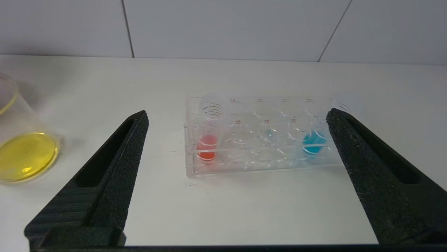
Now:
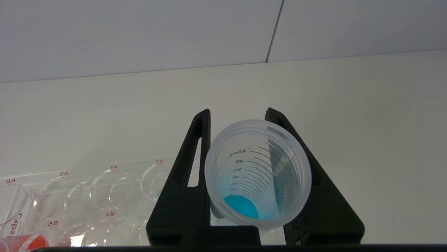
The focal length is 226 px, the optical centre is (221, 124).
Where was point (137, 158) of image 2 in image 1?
[242, 115]
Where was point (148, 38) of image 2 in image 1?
[247, 34]
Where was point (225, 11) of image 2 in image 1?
[304, 20]
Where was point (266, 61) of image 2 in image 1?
[318, 61]
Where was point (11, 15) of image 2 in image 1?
[170, 9]
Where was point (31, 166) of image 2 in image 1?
[169, 113]
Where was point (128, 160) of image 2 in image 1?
[236, 115]
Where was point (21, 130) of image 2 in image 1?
[155, 89]
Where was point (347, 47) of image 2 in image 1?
[381, 56]
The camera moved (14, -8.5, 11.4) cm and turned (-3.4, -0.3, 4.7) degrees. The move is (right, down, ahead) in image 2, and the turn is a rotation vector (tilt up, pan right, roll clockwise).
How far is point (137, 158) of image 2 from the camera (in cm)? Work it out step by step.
In image 1: (242, 115)
Lens distortion: small
Corrected for the turn = (242, 115) rotated by (3.4, 0.3, -4.7) degrees = (242, 100)
Disparity in x = 242 − 137 = 105 px
Pixels from centre = 242 − 221 = 21 px
Depth = (focal length × move right − pixels from centre × move ahead) / disparity = (226 × 14 − 21 × 11.4) / 105 = (3164 − 239.4) / 105 = 2924.6 / 105 = 27.9 cm
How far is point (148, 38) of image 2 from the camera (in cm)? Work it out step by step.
In image 1: (247, 34)
Lens distortion: small
Corrected for the turn = (247, 34) rotated by (3.4, 0.3, -4.7) degrees = (241, 16)
Disparity in x = 241 − 148 = 93 px
Pixels from centre = 241 − 221 = 20 px
Depth = (focal length × move right − pixels from centre × move ahead) / disparity = (226 × 14 − 20 × 11.4) / 93 = (3164 − 228) / 93 = 2936 / 93 = 31.6 cm
